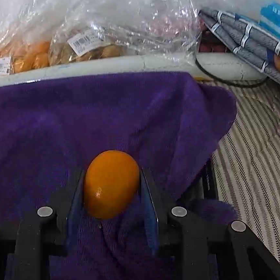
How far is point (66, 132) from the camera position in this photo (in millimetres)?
184

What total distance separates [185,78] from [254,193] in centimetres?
12.2

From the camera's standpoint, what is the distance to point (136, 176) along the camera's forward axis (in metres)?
0.109

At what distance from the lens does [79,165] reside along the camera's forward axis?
0.525ft

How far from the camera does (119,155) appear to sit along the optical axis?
116 mm

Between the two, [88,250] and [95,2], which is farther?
[95,2]

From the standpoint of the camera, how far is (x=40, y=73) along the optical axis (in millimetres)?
217

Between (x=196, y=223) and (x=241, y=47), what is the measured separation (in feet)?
0.718

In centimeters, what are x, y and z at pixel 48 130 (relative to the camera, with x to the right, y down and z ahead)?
(-9.2, -0.8, 18.9)

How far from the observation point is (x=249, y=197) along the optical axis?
0.470 feet

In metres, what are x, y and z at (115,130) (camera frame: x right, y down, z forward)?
(-0.023, -0.009, 0.181)

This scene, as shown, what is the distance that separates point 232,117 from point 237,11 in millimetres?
129

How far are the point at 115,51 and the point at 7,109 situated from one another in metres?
0.160

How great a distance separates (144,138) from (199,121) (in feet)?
0.165

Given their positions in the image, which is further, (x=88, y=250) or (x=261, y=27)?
(x=261, y=27)

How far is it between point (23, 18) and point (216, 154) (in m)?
0.362

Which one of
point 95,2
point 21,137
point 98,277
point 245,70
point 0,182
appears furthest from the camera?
point 95,2

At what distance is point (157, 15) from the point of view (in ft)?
0.692

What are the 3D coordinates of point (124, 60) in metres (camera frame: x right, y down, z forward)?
(-0.016, -0.090, 0.217)

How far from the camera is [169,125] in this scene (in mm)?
177

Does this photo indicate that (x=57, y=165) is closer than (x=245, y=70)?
Yes

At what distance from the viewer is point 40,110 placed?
0.206 metres

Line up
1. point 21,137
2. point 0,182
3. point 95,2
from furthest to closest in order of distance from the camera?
point 95,2
point 21,137
point 0,182
